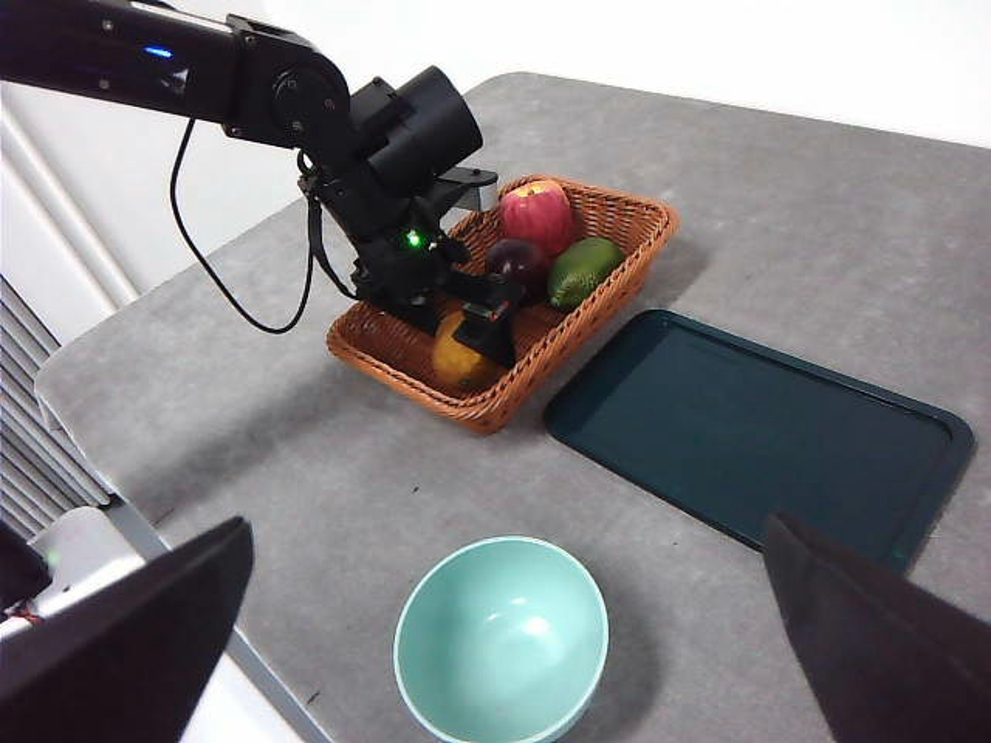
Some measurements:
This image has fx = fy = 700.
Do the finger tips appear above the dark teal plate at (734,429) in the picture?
Nope.
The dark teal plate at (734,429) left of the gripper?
Nope
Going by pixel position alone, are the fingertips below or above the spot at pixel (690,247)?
The fingertips appear below the spot at pixel (690,247) in the image.
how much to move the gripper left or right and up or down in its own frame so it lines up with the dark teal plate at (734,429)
You'd move 16.6 centimetres right and 15.5 centimetres down.
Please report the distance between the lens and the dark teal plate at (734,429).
I'd estimate 51.3 centimetres.
